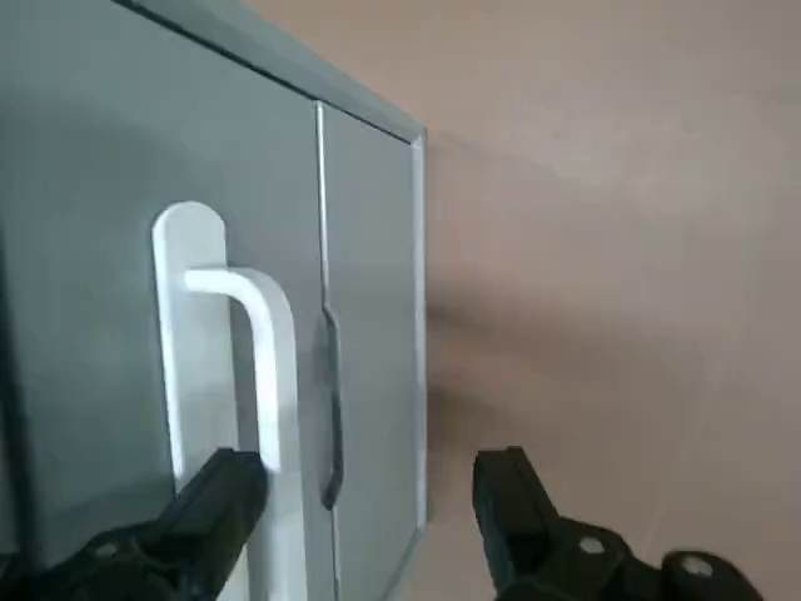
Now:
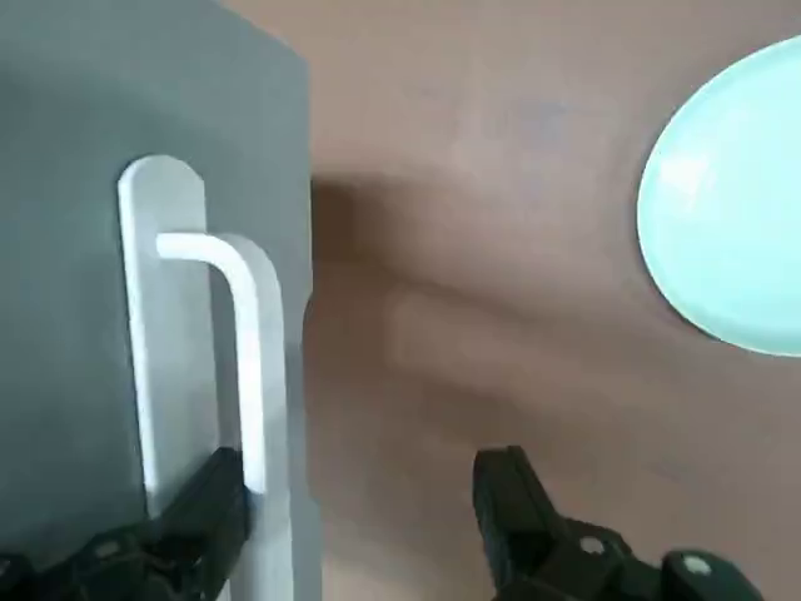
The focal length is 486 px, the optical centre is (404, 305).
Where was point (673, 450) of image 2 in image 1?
out of view
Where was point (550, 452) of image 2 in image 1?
out of view
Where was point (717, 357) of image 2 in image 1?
out of view
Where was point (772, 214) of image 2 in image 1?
out of view
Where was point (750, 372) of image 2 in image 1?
out of view
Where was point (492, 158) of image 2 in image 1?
out of view
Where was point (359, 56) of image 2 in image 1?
[691, 58]
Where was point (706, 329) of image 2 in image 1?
out of view
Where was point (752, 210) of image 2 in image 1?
out of view
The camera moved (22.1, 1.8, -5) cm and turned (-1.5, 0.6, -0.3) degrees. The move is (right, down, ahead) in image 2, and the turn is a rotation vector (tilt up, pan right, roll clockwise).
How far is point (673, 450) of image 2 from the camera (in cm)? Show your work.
Same point in image 1: out of view, so can't triangulate
Depth ≈ 34.1 cm
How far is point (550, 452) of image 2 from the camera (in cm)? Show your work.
Same point in image 1: out of view, so can't triangulate
Depth ≈ 36.9 cm
